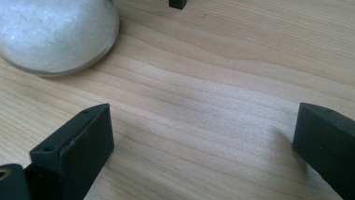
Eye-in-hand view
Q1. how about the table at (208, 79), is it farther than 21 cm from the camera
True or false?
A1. false

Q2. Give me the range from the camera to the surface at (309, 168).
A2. 12.2 cm

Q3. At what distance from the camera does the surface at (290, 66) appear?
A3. 15.8 cm

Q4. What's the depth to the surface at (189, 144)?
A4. 13.1 cm

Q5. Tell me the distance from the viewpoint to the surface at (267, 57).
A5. 16.3 cm

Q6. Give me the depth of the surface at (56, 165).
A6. 6.1 cm

